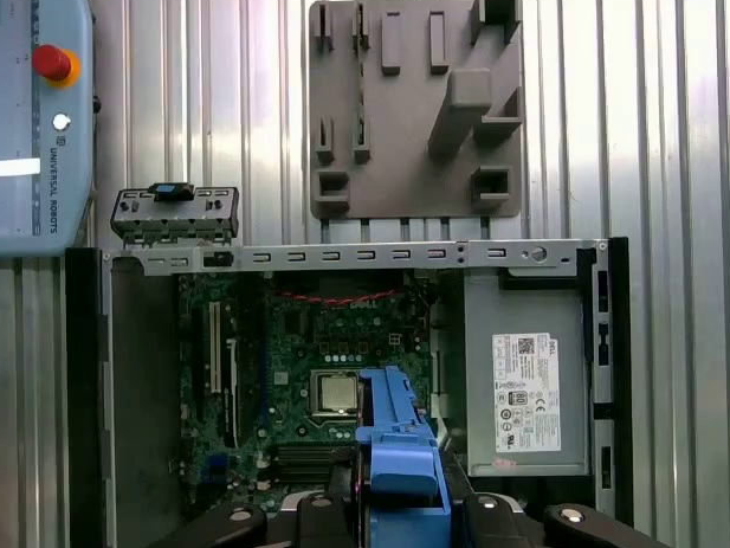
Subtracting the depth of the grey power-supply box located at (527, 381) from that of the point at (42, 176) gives 0.132 m.
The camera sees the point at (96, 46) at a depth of 0.481 m.
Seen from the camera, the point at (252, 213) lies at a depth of 0.471 m.
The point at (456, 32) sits 0.458 m from the camera.
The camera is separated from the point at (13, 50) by 0.445 m.
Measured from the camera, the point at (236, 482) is 0.441 m away.
